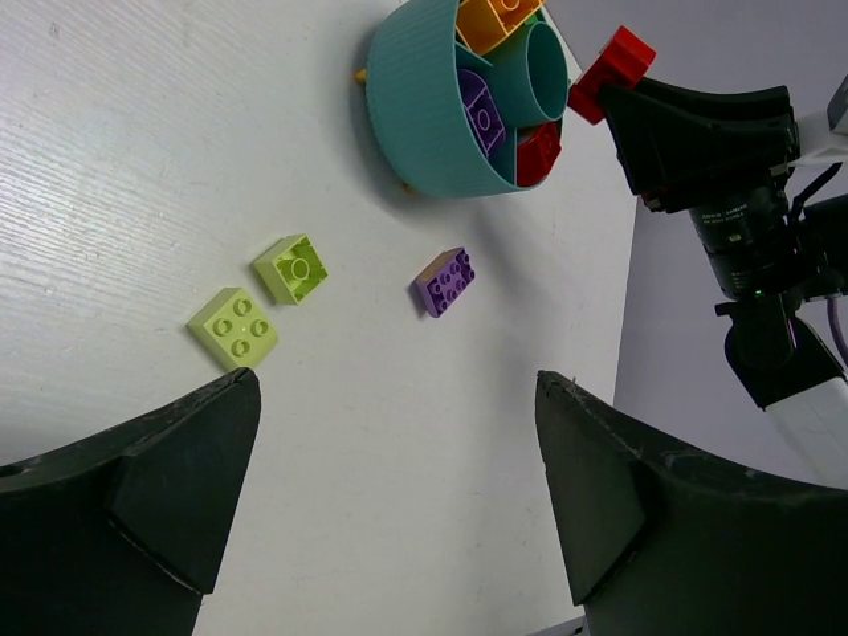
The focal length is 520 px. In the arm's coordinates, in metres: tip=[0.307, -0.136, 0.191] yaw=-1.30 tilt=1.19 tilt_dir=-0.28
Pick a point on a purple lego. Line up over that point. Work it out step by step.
Purple lego: at (448, 274)
Spot straight below the gripper: (124, 361)
Offset right in the image ≈ 0.240 m
Offset up in the image ≈ 0.063 m
Image right, in the arm's axes = (cos(yaw), sin(yaw)) = (cos(-1.30), sin(-1.30)) = (0.267, -0.964)
Image up, in the arm's axes = (-sin(yaw), cos(yaw)) = (0.964, 0.267)
Move = offset right × image right + offset up × image up = 0.240 × (0.267, -0.964) + 0.063 × (0.964, 0.267) = (0.125, -0.215) m
New position = tip + move = (0.307, -0.136) + (0.125, -0.215) = (0.432, -0.351) m
Distance to move = √(0.125² + (-0.215)²) = 0.249 m
Lined up to begin with (within 0.02 m)? 0.249 ≥ 0.02, so no
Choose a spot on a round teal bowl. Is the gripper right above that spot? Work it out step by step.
Round teal bowl: at (419, 122)
Spot straight below the gripper: (124, 361)
Offset right in the image ≈ 0.149 m
Offset up in the image ≈ 0.152 m
Image right, in the arm's axes = (cos(yaw), sin(yaw)) = (cos(-1.30), sin(-1.30)) = (0.267, -0.964)
Image up, in the arm's axes = (-sin(yaw), cos(yaw)) = (0.964, 0.267)
Move = offset right × image right + offset up × image up = 0.149 × (0.267, -0.964) + 0.152 × (0.964, 0.267) = (0.186, -0.103) m
New position = tip + move = (0.307, -0.136) + (0.186, -0.103) = (0.493, -0.239) m
Distance to move = √(0.186² + (-0.103)²) = 0.213 m
Lined up (within 0.02 m)? 0.213 ≥ 0.02, so no
